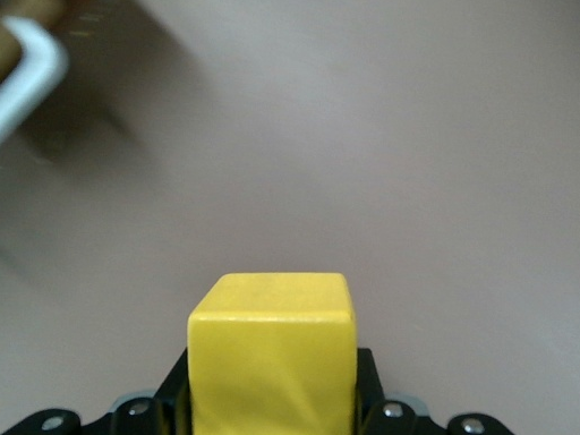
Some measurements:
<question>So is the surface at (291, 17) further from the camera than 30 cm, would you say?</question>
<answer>yes</answer>
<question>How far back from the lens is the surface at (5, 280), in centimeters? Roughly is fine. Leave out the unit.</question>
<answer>43</answer>
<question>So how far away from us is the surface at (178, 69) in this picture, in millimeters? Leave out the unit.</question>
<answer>408</answer>
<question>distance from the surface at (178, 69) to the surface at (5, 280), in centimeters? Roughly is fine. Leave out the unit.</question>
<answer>26</answer>
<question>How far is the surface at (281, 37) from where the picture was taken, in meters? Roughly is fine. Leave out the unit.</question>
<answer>0.40</answer>
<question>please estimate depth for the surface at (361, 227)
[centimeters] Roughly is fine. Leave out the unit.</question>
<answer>41</answer>
